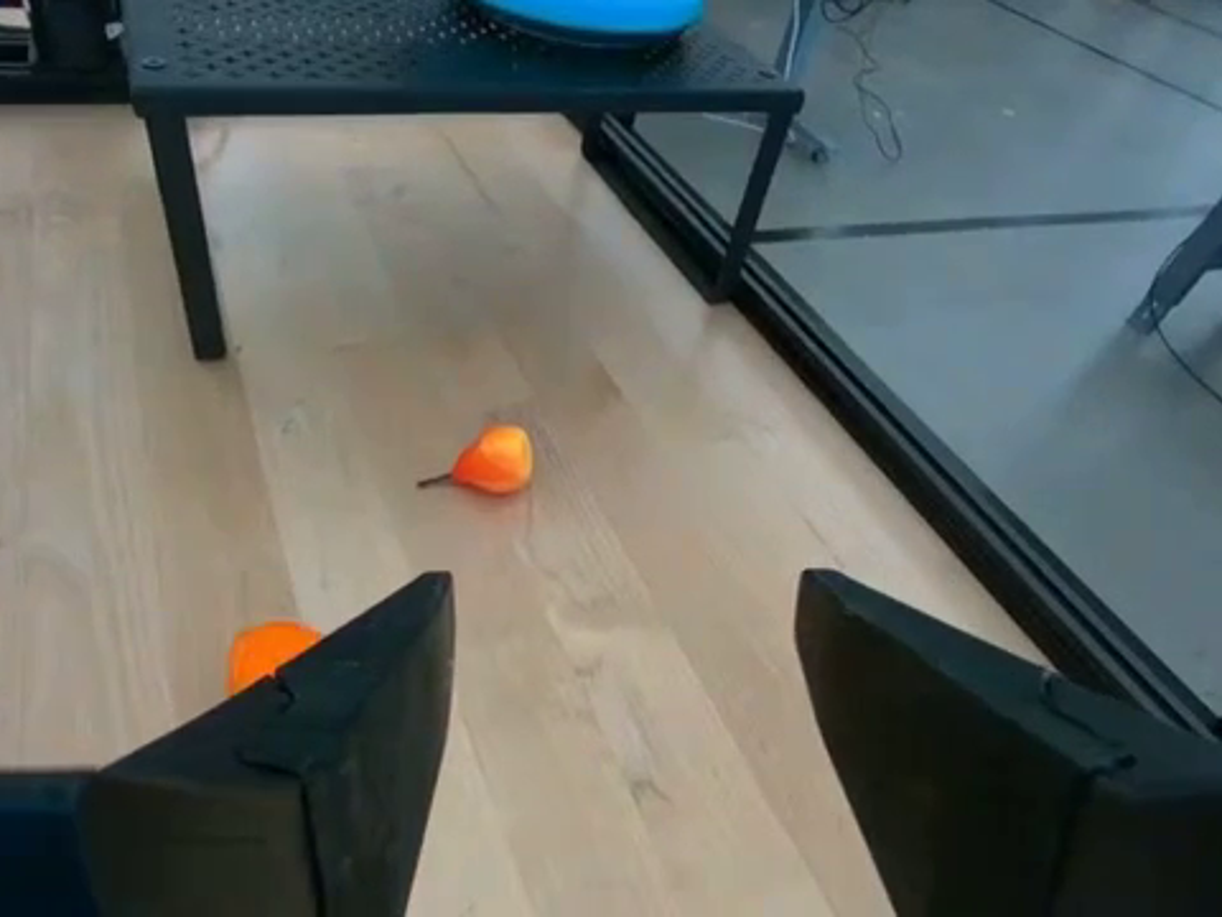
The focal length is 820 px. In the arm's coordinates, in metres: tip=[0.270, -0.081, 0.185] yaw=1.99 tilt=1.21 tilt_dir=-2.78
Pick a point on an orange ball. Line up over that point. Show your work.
Orange ball: pixel (276, 640)
Going straight down, the gripper lands: below the image
Error right in the image ≈ -0.080 m
Error up in the image ≈ 0.096 m
Image right, in the arm's axes = (cos(yaw), sin(yaw)) = (cos(1.99), sin(1.99)) = (-0.407, 0.913)
Image up, in the arm's axes = (-sin(yaw), cos(yaw)) = (-0.913, -0.407)
Move = error right * image right + error up * image up = -0.080 * (-0.407, 0.913) + 0.096 * (-0.913, -0.407) = (-0.055, -0.112) m
Goal = tip + move = (0.270, -0.081) + (-0.055, -0.112) = (0.215, -0.193) m
Distance to move = sqrt((-0.055)^2 + (-0.112)^2) = 0.125 m
Lined up already (within 0.02 m)? 0.125 >= 0.02, so no
